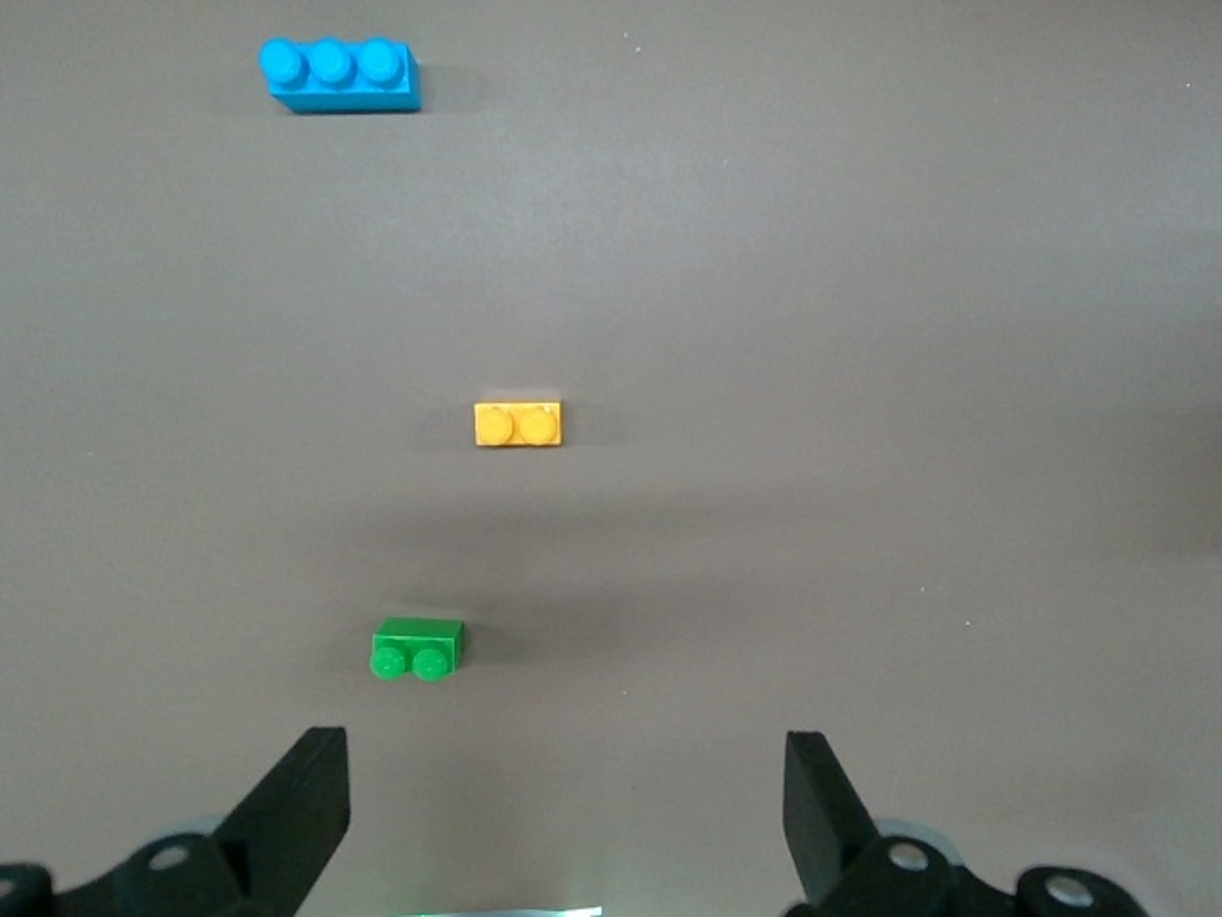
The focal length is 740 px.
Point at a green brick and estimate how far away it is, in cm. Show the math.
Location: (422, 648)
Opposite edges: (374, 647), (461, 652)
Size in the image = √((461 - 374)² + (652 - 647)²) = 87 px
Actual size ≈ 6.6 cm
Distance = focal length × actual size / size in the image = 740 × 6.6 / 87 = 56.1 cm
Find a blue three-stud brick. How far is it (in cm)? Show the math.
Location: (329, 75)
Opposite edges: (264, 75), (417, 75)
Size in the image = 417 - 264 = 153 px
Actual size ≈ 9.9 cm
Distance = focal length × actual size / size in the image = 740 × 9.9 / 153 = 47.9 cm
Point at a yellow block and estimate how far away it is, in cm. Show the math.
Location: (503, 421)
Opposite edges: (476, 424), (560, 424)
Size in the image = 560 - 476 = 84 px
Actual size ≈ 6.1 cm
Distance = focal length × actual size / size in the image = 740 × 6.1 / 84 = 53.7 cm
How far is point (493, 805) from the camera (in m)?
0.64
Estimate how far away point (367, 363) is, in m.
0.57
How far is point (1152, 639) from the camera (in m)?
0.65
